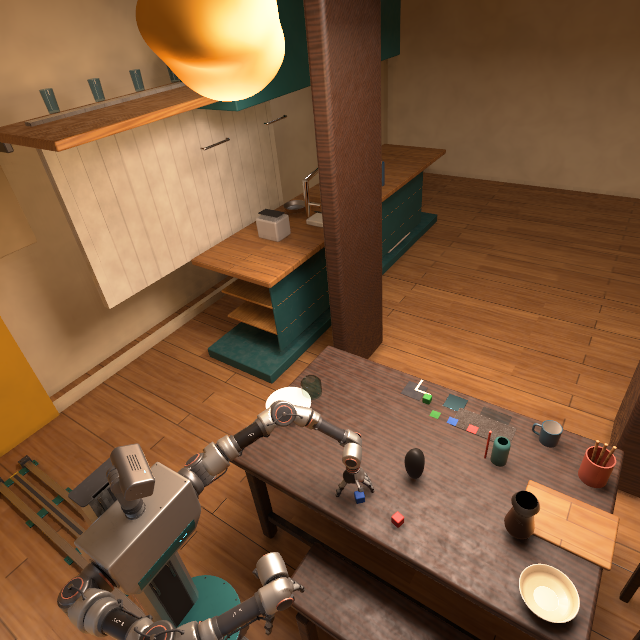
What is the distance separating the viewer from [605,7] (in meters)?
5.184

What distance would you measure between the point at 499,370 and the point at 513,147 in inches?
165.81

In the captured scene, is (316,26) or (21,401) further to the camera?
(21,401)

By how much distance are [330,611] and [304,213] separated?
10.249ft

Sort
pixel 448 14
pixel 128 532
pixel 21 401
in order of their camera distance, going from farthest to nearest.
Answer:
pixel 448 14, pixel 21 401, pixel 128 532

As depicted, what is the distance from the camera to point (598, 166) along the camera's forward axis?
6035mm

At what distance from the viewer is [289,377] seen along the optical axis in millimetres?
3789

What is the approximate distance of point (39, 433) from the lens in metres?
3.520

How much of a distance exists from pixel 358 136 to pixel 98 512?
2.352m

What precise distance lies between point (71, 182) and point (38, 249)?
1029 millimetres

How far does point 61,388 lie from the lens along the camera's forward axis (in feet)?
12.827

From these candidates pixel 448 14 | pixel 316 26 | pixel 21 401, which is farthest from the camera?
pixel 448 14

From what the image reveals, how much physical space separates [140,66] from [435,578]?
148.20 inches

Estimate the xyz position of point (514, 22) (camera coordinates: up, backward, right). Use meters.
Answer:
(3.688, -5.724, 2.411)

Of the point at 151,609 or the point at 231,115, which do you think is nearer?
the point at 151,609

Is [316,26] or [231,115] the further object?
[231,115]

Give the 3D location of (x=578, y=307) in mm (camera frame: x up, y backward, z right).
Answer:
(114, -4219, 2362)

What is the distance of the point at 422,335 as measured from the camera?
408.3 cm

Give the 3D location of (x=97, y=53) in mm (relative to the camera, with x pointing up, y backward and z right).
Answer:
(1822, -3157, -1521)

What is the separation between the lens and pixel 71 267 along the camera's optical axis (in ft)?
12.121

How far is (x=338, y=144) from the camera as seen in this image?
2627 mm

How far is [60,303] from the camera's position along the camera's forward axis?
3700mm

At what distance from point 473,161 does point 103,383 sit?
5.868m
